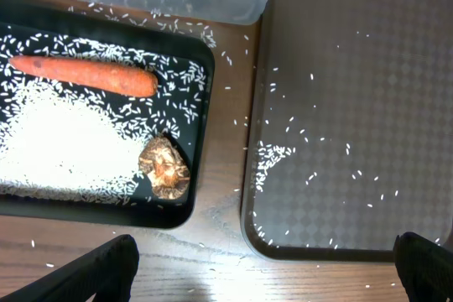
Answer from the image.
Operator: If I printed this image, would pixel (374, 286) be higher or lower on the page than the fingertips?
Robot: lower
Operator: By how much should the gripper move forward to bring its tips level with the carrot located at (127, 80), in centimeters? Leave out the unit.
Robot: 19.3
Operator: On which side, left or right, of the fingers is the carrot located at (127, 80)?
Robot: left
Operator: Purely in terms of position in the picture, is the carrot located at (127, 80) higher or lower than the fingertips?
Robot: higher
